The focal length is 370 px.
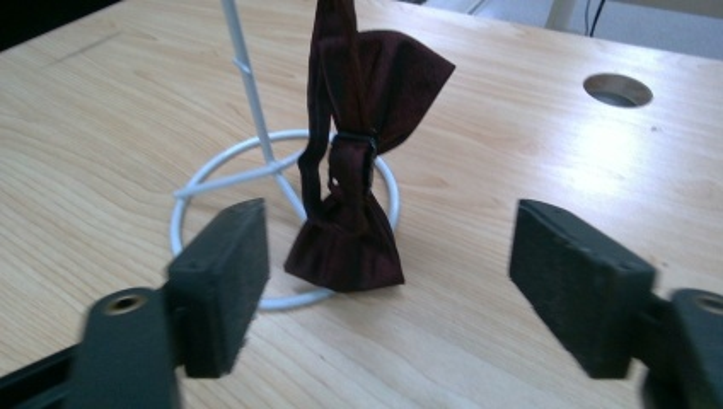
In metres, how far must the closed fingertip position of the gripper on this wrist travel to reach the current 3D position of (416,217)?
0.109

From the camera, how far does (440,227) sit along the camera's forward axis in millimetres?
213

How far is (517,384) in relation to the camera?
0.518ft

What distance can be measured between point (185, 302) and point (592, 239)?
82mm

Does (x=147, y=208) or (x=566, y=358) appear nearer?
(x=566, y=358)

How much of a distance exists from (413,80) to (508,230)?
0.354ft

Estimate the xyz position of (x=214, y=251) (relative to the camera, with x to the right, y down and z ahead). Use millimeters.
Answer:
(-29, 9, 73)

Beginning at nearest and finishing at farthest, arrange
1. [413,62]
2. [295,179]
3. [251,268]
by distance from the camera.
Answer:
[251,268], [413,62], [295,179]

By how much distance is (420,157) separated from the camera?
0.250 m

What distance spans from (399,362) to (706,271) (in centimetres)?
16.4

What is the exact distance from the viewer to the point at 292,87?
0.311 meters

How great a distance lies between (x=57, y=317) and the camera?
0.186 metres

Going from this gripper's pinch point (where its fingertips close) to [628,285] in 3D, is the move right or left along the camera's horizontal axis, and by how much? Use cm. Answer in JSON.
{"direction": "right", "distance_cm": 4.0}

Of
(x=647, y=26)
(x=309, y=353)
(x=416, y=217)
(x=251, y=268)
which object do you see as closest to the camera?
(x=251, y=268)

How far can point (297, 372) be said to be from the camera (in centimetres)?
16.6

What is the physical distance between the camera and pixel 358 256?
0.582ft

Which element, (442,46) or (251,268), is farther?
(442,46)

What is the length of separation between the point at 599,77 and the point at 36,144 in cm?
44.7

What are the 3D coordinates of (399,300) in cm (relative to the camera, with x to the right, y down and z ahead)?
(2.0, 4.8, 18.5)

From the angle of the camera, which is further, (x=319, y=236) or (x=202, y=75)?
(x=202, y=75)

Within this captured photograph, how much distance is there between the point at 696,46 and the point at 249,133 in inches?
58.67

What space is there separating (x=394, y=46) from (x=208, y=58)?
10.80 inches

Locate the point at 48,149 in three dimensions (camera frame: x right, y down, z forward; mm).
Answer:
(-236, -43, 278)

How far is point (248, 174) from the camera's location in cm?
20.8

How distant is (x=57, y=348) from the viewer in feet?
0.577

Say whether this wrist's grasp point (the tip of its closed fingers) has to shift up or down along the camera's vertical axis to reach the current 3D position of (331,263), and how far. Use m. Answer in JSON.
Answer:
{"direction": "down", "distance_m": 0.020}

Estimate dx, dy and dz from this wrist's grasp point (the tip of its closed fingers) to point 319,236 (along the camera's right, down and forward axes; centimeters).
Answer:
(-2.8, 0.6, 6.3)
